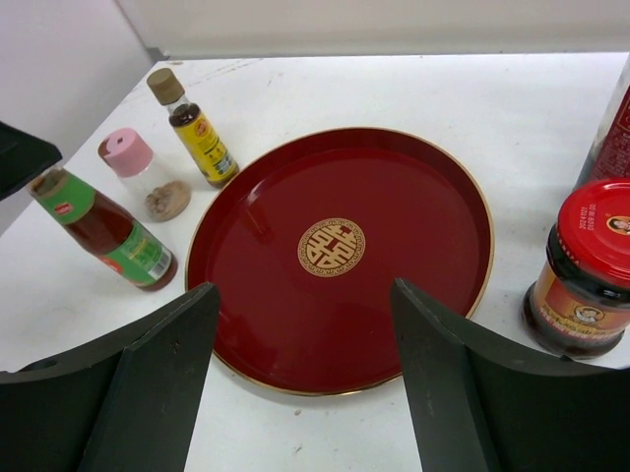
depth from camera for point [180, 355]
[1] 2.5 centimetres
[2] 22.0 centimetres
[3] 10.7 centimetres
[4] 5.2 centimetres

[3]

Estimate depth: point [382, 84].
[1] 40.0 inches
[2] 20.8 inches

[2]

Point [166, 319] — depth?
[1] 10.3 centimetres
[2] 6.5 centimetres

[1]

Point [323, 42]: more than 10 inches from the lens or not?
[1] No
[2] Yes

[2]

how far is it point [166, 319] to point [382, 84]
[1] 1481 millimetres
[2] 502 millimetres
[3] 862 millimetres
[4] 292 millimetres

[2]

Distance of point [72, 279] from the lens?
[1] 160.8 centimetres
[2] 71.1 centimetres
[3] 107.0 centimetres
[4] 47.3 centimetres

[4]

